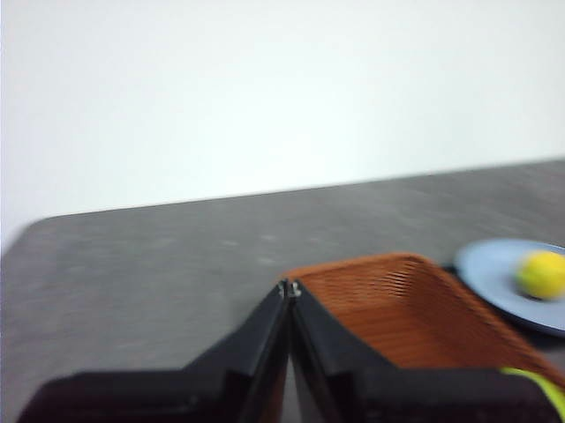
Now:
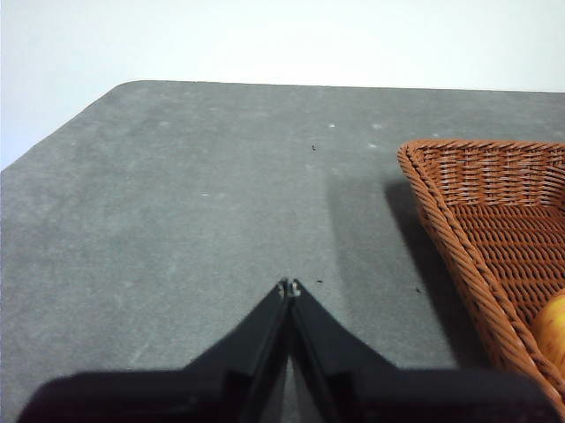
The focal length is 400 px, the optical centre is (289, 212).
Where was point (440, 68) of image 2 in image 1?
[315, 172]
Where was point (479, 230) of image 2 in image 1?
hidden
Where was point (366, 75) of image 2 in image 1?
[256, 185]
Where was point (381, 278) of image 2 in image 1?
hidden
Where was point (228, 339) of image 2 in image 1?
on the gripper
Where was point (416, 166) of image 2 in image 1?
hidden
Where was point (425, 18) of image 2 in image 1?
[294, 138]
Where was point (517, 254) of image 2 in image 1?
hidden
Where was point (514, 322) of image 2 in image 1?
out of view
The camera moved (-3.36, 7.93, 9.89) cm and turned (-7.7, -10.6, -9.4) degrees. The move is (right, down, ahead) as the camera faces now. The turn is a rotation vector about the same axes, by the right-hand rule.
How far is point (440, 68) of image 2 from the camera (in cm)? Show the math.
Same point in image 1: (315, 172)
Lens distortion: small
With the camera's turn undone = (315, 172) rotated by (7.7, 10.6, 9.4) degrees = (404, 126)
Shift in y = 126 - 68 = 58 px
Pixels from centre = 126 - 212 = -86 px
Depth = (focal length * move down - pixels from centre * move ahead) / shift = (400 * 7.93 - (-86) * 9.89) / 58 = (3172 - (-850.54)) / 58 = 4022.54 / 58 = 69.4 cm
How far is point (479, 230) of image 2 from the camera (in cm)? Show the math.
Same point in image 1: hidden, so can't triangulate
Estimated depth ≈ 34.9 cm
